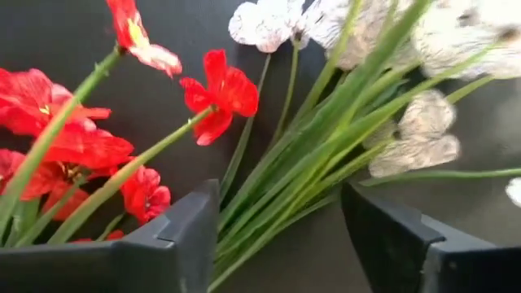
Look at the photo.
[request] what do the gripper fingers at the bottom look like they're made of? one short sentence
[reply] They look like they're made of black plastic or rubber.
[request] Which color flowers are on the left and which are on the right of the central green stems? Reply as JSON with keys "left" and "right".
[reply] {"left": "red", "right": "white"}
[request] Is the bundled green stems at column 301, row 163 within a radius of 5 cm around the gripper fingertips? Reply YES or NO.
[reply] YES
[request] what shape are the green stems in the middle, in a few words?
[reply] long, thin and slightly curved
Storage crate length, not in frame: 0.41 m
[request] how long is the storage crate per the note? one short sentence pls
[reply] The storage crate is 0.41 m long.
